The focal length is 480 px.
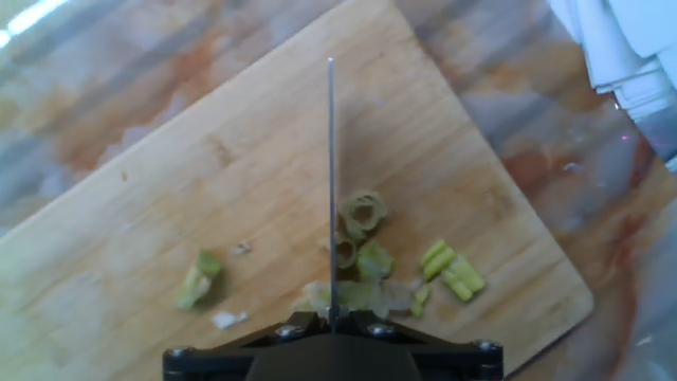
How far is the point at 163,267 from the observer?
0.27 m

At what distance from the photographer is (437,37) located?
11.62 inches

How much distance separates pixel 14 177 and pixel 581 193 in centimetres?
34.2

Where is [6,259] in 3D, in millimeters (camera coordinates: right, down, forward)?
(-183, 40, 262)

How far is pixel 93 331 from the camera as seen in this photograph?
0.874 feet

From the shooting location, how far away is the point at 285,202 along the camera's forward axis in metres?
0.27

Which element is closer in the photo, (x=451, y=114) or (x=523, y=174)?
(x=451, y=114)

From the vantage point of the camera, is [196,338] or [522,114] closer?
[196,338]

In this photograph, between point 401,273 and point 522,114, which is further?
point 522,114

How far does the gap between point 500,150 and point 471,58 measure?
60 millimetres

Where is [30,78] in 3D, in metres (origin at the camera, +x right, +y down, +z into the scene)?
(-0.180, -0.062, 0.277)

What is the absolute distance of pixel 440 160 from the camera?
0.918 feet

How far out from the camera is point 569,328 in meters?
0.29

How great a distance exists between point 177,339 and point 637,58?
32.4 cm

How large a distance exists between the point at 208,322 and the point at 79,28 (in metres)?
0.18

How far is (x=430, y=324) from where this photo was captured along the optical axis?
0.922ft

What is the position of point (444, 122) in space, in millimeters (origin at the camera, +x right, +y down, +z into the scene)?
(60, -37, 279)

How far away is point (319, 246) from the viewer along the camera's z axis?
275 millimetres

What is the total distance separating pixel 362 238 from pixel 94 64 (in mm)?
186

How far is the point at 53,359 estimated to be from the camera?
0.869ft

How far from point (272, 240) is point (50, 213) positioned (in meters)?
0.12
